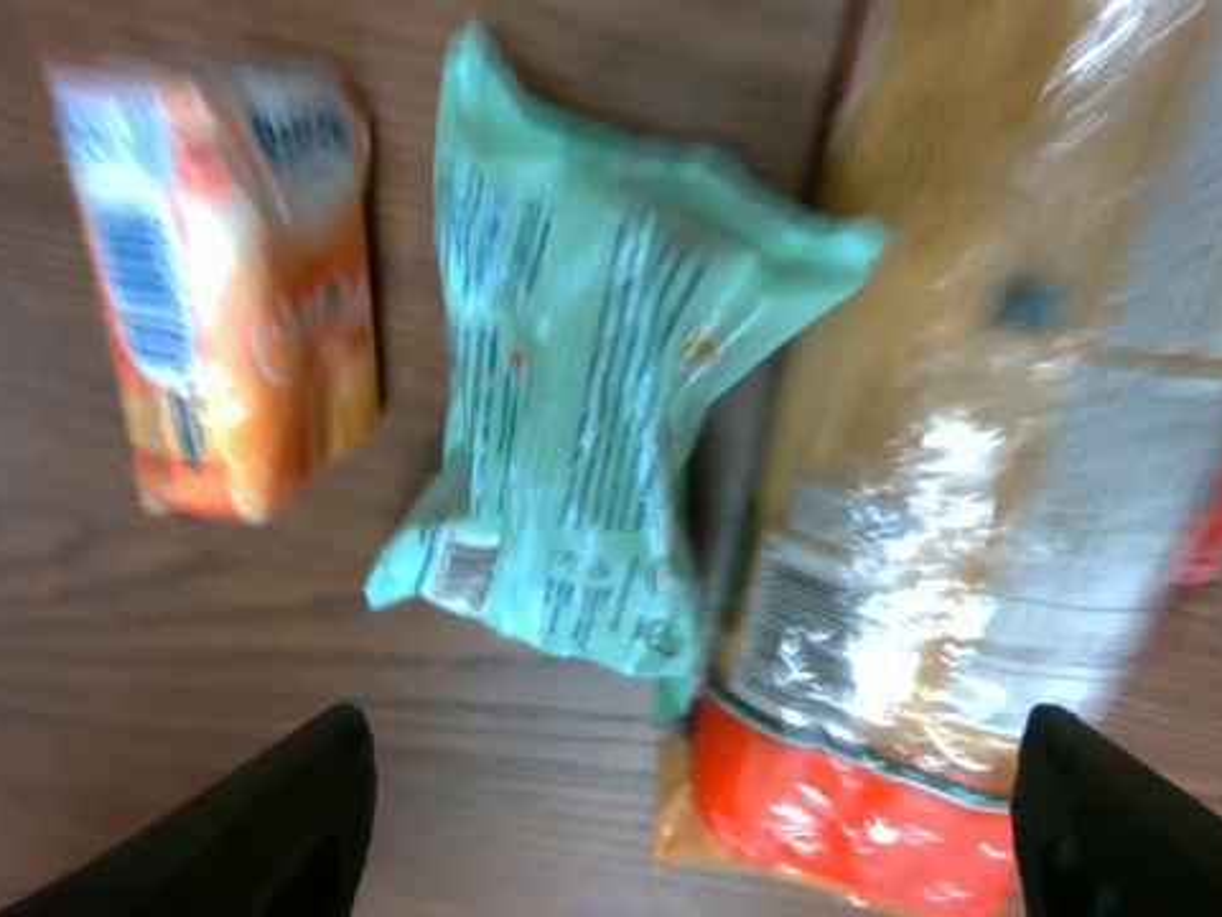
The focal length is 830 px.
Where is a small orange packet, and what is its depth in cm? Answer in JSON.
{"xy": [212, 151], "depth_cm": 12.4}
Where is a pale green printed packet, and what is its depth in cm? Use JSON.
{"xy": [637, 271], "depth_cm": 13.8}
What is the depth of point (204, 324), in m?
0.133
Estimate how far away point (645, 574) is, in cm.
16.9
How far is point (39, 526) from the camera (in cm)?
22.4
